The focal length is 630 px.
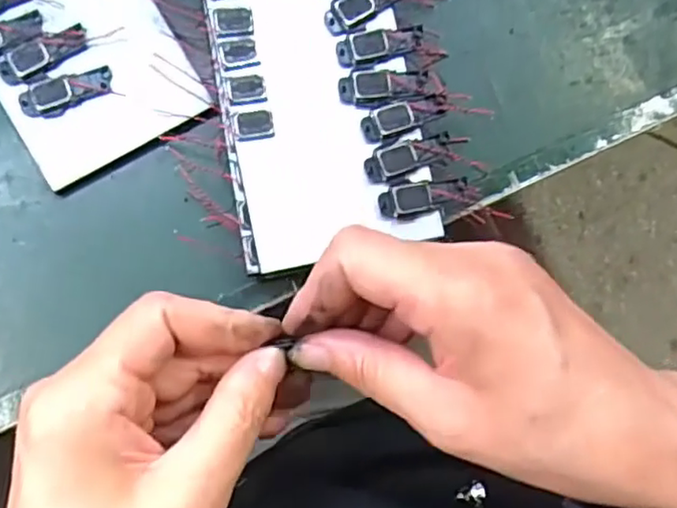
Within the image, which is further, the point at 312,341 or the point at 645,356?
the point at 645,356

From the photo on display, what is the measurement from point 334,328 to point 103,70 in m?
0.16

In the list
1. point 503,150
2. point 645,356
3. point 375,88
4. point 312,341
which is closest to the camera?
point 312,341

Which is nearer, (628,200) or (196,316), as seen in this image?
(196,316)

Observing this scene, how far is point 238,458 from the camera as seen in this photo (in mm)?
204

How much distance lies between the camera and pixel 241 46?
27.3 centimetres

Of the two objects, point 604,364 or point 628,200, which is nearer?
point 604,364

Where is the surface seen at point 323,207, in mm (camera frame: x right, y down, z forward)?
(-7, -20, 275)

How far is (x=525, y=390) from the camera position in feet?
0.62

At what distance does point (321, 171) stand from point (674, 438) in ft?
0.54

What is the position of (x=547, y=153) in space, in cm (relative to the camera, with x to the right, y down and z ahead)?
(10.2, -4.9, 30.9)

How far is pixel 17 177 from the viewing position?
27.8 centimetres

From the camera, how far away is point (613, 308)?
1049 millimetres

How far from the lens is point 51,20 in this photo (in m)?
0.28

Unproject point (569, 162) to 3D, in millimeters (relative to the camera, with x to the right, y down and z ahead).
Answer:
(113, -45, 309)

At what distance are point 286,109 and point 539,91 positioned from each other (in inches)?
5.46

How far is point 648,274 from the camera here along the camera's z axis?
106.3 cm

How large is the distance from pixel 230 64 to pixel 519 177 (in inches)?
5.72

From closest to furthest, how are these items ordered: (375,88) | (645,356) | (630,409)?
(630,409) < (375,88) < (645,356)

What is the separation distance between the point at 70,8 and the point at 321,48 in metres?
0.11

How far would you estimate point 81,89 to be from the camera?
0.28m

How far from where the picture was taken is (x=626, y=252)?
1066 mm

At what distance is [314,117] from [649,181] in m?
0.96
